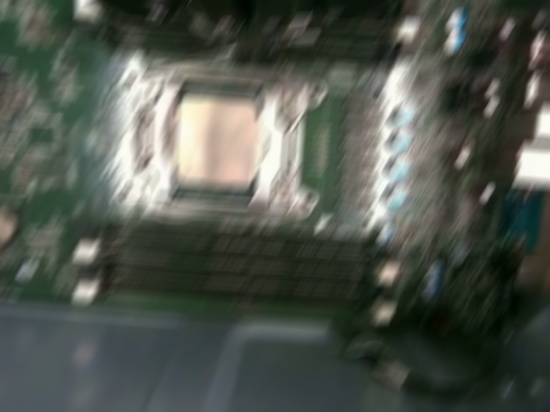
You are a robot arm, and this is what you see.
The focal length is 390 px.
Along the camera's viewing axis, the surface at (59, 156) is 19.9 cm out.
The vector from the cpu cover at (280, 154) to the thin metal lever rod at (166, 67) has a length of 7.2 cm.
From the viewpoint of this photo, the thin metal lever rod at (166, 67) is 19.1 cm away.
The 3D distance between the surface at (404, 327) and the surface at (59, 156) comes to 20.4 cm.
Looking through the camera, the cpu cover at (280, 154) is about 19.1 cm away.
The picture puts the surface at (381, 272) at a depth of 18.3 cm.
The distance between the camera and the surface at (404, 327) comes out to 20.7 cm.
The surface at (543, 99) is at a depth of 17.5 cm.
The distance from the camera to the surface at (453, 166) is 19.5 cm.
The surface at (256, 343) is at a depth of 18.7 cm.
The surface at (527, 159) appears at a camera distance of 16.6 cm.
